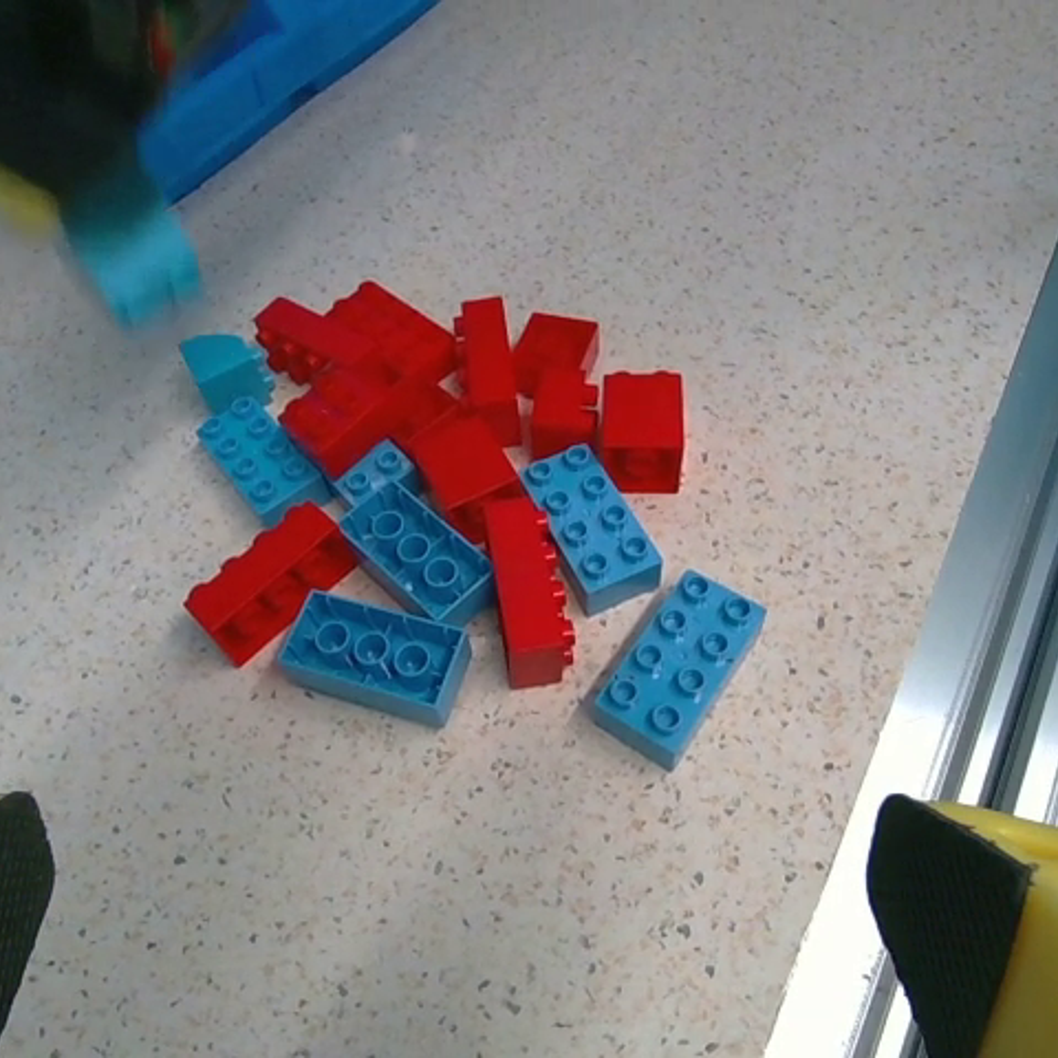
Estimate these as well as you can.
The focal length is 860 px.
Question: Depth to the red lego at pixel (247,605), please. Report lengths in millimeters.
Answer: Approximately 324 millimeters.

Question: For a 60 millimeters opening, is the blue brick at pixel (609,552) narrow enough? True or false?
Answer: True.

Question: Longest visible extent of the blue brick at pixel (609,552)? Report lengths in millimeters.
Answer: Approximately 64 millimeters.

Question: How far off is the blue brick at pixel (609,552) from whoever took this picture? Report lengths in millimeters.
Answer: Approximately 322 millimeters.

